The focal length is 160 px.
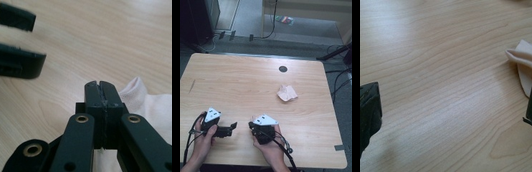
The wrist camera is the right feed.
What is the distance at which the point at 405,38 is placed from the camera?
7.25 inches

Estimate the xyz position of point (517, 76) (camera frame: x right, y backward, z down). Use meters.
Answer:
(0.082, -0.182, -0.011)

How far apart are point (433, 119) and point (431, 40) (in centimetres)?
10.2

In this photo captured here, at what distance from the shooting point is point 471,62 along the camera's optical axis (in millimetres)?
180

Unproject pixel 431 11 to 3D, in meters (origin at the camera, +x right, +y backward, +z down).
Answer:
(-0.022, -0.226, -0.109)

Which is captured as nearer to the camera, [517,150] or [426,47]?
[517,150]

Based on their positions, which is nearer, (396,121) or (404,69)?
(396,121)

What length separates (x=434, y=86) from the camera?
0.154m

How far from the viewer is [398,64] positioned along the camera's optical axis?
161 mm

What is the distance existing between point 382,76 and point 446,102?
67 mm

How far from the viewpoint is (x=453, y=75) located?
166mm

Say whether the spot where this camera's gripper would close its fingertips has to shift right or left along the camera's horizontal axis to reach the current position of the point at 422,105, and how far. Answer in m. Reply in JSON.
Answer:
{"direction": "left", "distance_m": 0.025}

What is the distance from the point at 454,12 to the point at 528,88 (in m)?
0.150

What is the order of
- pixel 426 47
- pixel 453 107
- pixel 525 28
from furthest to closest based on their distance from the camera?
1. pixel 525 28
2. pixel 426 47
3. pixel 453 107

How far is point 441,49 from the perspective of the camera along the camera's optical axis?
18.5cm

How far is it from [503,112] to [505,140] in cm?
2.7

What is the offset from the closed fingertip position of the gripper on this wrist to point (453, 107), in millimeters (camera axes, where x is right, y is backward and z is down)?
(3, -31, 13)

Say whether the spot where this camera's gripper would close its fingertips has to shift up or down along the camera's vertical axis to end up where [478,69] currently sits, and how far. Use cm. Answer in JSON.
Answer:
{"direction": "up", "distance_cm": 2.6}

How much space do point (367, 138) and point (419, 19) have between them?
177 mm

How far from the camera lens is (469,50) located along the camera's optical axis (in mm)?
192

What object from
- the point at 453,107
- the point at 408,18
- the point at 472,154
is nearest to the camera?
the point at 472,154

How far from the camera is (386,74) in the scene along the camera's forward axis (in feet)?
0.497

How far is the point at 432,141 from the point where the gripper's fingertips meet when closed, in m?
0.041

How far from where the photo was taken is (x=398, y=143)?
0.119 metres

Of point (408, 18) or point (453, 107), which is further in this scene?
point (408, 18)

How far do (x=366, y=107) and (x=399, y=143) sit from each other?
5.7 centimetres

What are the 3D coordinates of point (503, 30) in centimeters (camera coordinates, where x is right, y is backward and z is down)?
(8.3, -22.8, -8.0)
